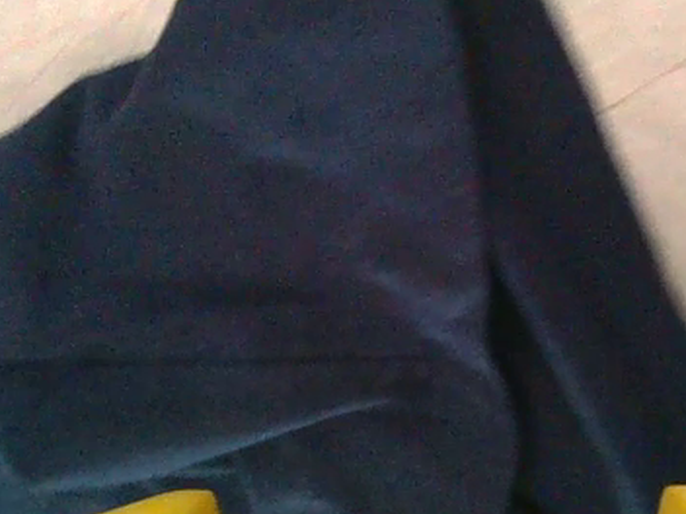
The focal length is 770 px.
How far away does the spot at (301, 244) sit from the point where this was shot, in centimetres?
19.6 cm.
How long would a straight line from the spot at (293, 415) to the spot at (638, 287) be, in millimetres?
97 mm.
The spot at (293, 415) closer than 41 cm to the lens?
Yes.
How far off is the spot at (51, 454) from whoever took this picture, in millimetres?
244 mm.
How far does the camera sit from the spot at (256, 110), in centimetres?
18.9 cm.
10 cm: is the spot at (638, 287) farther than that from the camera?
Yes.
